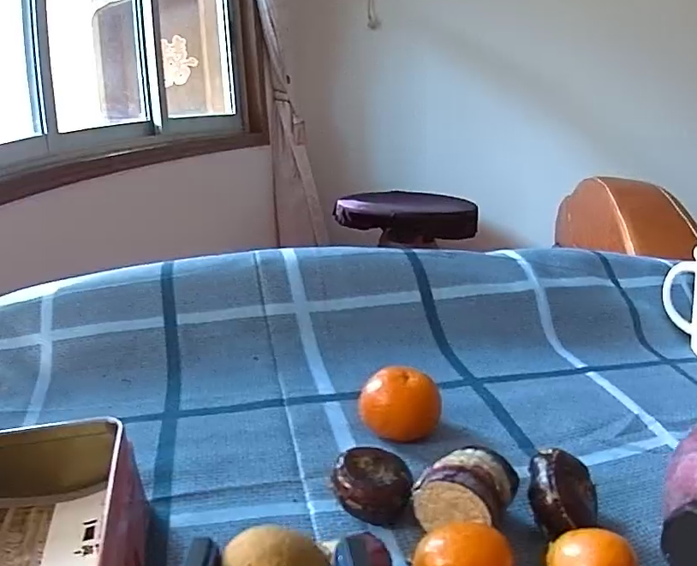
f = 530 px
- Now find how far the spot at pixel (109, 159) is from the spot at pixel (334, 331).
(A) 66 cm (B) 33 cm (C) 131 cm (D) 17 cm
- C
- When you look at this photo, can you tell me which of the two, the spot at pixel (109, 159) or the spot at pixel (465, 473), is positioned farther away from the camera that took it?
(A) the spot at pixel (109, 159) (B) the spot at pixel (465, 473)
- A
- I'd like the distance from the camera to the spot at pixel (300, 243).
(A) 391 cm (B) 254 cm
- B
- Camera-to-spot at pixel (394, 328) range?
(A) 68 cm (B) 26 cm (C) 42 cm
- C
- Depth of the spot at pixel (246, 236) from the viewer?
(A) 228 cm (B) 157 cm (C) 109 cm (D) 75 cm
- A
- Camera distance of the spot at pixel (144, 327)?
(A) 23 cm (B) 39 cm
- B
- How far is the spot at pixel (334, 331) from where the picture was taken?
(A) 62 cm (B) 41 cm
- B
